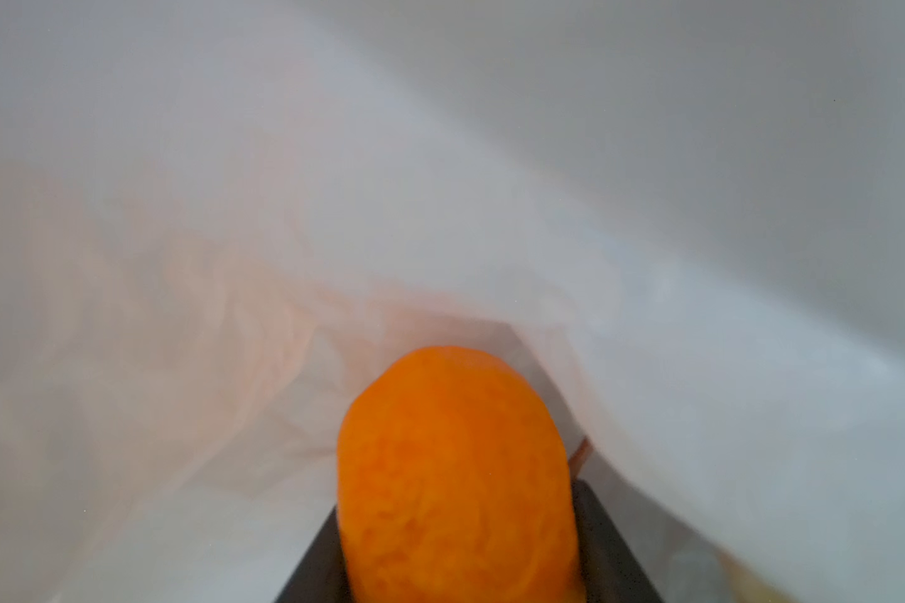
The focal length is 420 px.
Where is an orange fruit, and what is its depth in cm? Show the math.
Location: (457, 529)
Edge pixels: (337, 519), (569, 489)
Size in the image = sqrt((569 - 337)**2 + (519 - 489)**2) = 234 px
Physical size ~ 4.2 cm
Depth = focal length * physical size / size in the image = 420 * 4.2 / 234 = 7.5 cm
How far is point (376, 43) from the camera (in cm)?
17.6
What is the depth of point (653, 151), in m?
0.124
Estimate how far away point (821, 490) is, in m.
0.096
